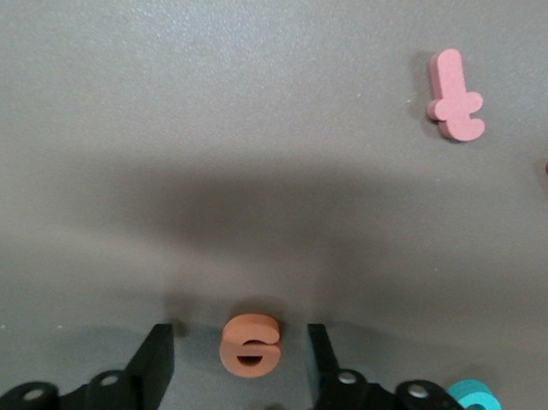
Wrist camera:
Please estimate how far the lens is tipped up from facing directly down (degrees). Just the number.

15

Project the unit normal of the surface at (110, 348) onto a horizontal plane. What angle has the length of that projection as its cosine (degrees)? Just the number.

90

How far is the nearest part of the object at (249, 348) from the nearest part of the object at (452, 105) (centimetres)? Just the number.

9.5

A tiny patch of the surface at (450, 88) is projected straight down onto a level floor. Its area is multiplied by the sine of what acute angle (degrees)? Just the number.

86

